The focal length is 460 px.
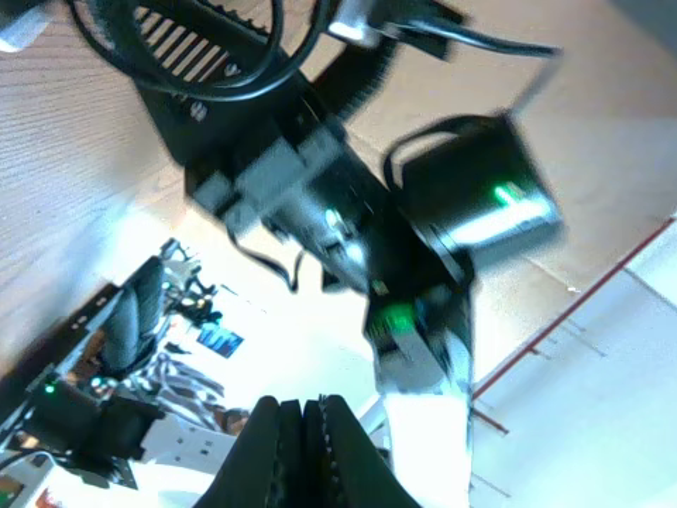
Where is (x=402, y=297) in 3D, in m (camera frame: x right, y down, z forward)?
(0.035, 0.024, 0.261)

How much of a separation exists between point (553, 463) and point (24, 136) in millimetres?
3375

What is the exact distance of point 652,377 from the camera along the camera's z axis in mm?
2552

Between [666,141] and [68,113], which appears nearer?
[68,113]

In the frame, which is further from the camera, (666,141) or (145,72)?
(666,141)

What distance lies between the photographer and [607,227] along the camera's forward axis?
0.973m

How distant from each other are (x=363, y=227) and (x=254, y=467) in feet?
0.587

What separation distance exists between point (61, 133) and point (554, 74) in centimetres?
84.7

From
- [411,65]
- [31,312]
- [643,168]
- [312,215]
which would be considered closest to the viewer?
[312,215]

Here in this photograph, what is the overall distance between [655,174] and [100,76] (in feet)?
3.282

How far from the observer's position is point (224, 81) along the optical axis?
0.184m

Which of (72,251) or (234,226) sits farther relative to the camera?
(72,251)

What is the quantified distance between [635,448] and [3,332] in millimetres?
3110

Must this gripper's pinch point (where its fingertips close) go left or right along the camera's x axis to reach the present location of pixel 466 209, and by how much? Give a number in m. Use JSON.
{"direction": "right", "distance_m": 0.070}

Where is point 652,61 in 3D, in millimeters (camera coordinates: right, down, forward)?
(538, -332, 837)

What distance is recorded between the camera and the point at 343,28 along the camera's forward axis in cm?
19.5

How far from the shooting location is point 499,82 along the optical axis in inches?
33.76

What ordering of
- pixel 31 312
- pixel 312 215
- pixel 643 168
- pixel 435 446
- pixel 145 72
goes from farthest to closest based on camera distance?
pixel 643 168 → pixel 31 312 → pixel 435 446 → pixel 312 215 → pixel 145 72

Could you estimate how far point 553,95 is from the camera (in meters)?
0.864

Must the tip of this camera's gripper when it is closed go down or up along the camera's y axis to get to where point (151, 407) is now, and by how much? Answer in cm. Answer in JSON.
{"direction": "down", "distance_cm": 13.7}

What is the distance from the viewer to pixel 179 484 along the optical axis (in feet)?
1.455

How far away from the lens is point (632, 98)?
863 millimetres

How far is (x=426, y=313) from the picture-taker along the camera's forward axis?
0.260 metres

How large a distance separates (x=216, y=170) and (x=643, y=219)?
1.023 meters

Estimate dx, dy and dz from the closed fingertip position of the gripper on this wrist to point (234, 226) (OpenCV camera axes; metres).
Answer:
(-0.034, -0.045, 0.094)

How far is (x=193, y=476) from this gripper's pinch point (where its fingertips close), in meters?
0.412

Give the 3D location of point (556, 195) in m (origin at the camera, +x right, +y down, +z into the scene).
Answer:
(0.429, -0.116, 0.950)
